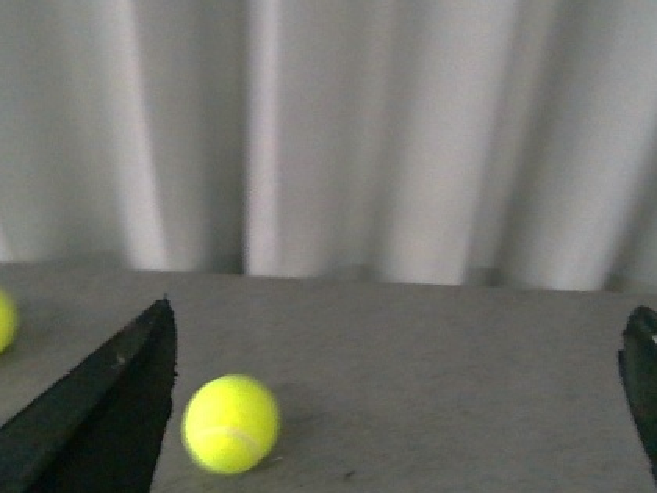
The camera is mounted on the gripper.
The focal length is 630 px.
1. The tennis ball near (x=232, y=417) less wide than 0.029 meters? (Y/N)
N
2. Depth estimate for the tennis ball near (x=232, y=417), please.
44.4 centimeters
